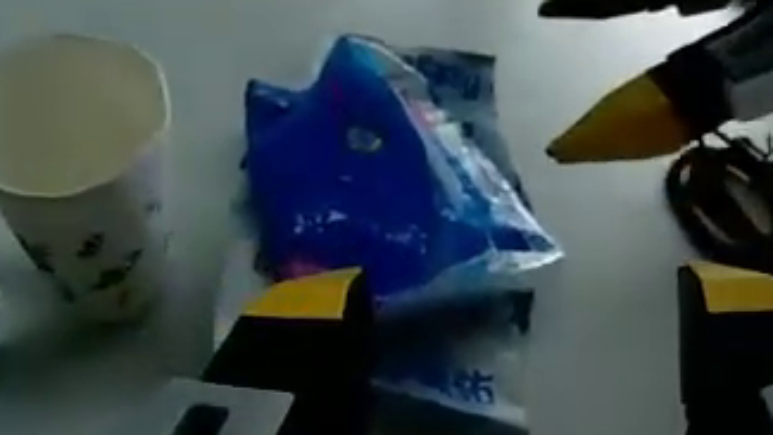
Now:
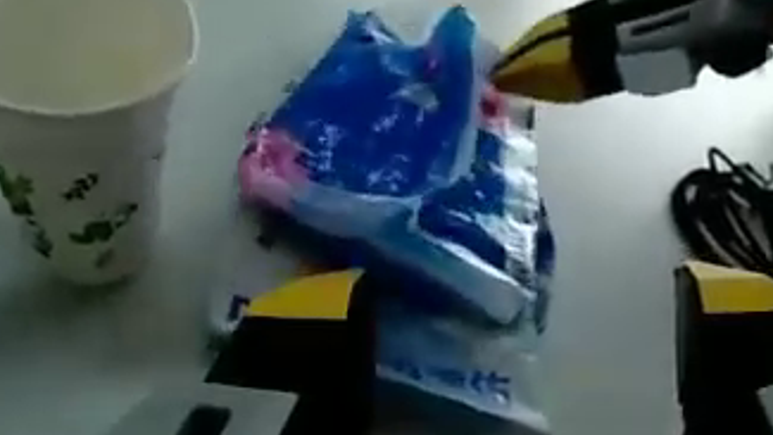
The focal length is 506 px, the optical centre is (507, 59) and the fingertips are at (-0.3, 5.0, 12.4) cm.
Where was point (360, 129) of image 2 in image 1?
[346, 162]
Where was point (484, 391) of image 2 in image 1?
[467, 390]
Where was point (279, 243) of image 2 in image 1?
[275, 268]
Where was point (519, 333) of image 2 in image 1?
[502, 333]
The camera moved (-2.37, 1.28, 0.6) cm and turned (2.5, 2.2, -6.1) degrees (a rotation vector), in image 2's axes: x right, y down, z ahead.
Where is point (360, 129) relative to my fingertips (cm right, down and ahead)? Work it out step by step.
Same point in image 1: (346, 162)
Lens distortion: too large to triangulate
Estimated depth ≈ 18.4 cm
Right of the camera ≈ -5.6 cm
Down from the camera ≈ 2.6 cm
From the fingertips = (right, down, depth) - fingertips = (-5.6, 2.6, 18.4) - (-0.3, 5.0, 12.4) = (-5.3, -2.4, 6.0) cm
Between the fingers? no
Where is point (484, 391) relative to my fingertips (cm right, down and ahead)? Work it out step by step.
Same point in image 1: (467, 390)
Lens distortion: too large to triangulate
Estimated depth ≈ 13.0 cm
Right of the camera ≈ -0.7 cm
Down from the camera ≈ 10.1 cm
From the fingertips = (right, down, depth) - fingertips = (-0.7, 10.1, 13.0) - (-0.3, 5.0, 12.4) = (-0.4, 5.1, 0.6) cm
Between the fingers? no
